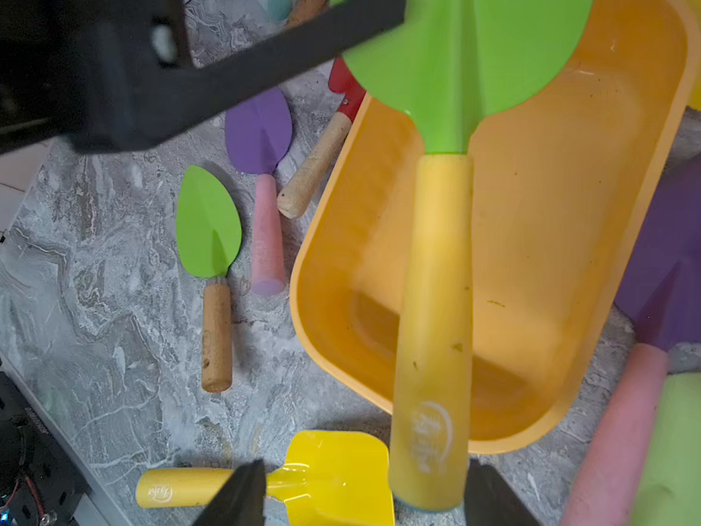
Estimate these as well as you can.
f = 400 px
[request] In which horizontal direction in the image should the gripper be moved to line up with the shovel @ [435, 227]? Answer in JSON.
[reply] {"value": "right"}
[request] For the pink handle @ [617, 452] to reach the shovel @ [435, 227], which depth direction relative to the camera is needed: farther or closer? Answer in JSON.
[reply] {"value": "closer"}
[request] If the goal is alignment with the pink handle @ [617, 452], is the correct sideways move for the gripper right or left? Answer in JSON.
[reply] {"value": "right"}
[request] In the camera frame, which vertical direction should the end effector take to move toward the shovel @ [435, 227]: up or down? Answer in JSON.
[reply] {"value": "up"}
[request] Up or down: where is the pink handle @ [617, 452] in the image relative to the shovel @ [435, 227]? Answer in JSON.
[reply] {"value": "down"}
